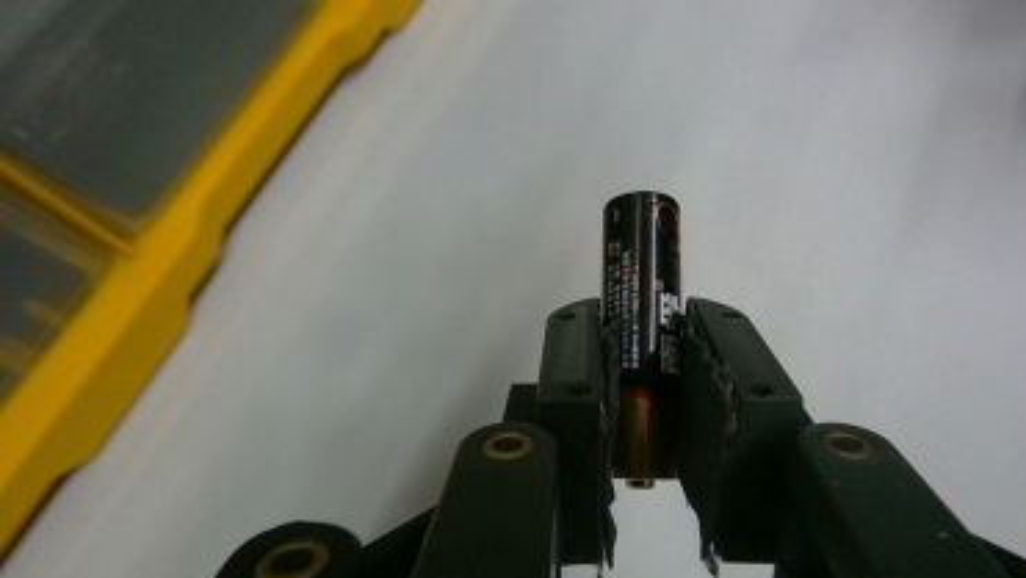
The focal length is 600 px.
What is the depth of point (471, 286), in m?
0.205
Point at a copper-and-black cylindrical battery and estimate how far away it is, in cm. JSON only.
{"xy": [640, 214], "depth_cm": 11.4}
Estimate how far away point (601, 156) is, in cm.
22.4
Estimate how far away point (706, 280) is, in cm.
20.8
